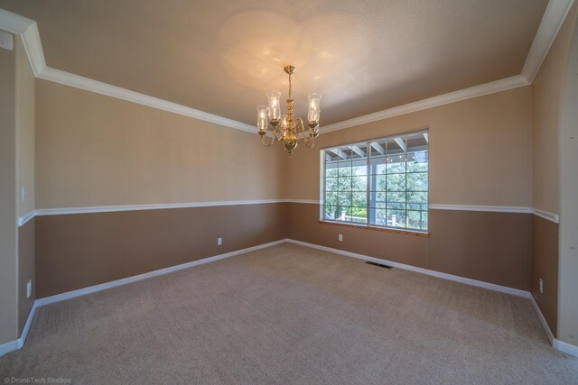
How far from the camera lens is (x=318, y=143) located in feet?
16.2

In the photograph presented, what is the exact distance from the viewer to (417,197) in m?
3.69

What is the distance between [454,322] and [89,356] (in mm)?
3192

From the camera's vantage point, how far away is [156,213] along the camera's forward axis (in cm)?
345

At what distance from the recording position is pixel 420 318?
2295 millimetres

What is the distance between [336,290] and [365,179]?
220 centimetres

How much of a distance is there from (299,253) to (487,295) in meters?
2.81

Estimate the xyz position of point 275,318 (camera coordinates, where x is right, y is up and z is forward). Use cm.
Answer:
(-14, -127, 231)

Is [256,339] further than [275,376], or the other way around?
[256,339]

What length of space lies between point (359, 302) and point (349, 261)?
1.44 m

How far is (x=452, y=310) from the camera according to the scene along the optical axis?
2.45 metres

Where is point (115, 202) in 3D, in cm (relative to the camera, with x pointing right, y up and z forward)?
(-232, -13, 306)

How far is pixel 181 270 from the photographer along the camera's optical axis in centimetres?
365

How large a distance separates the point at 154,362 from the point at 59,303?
179cm

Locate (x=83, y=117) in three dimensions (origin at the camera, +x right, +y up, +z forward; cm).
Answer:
(-252, 92, 281)

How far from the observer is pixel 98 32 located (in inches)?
79.4

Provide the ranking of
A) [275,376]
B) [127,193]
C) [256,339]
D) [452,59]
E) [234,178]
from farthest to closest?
[234,178] > [127,193] > [452,59] > [256,339] > [275,376]

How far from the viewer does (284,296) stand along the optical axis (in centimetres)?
279

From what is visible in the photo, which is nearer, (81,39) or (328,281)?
(81,39)

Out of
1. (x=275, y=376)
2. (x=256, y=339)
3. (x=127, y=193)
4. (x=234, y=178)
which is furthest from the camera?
(x=234, y=178)

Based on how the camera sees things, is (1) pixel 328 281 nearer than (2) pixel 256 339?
No

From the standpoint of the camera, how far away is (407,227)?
379cm

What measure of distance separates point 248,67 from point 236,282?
8.94 feet
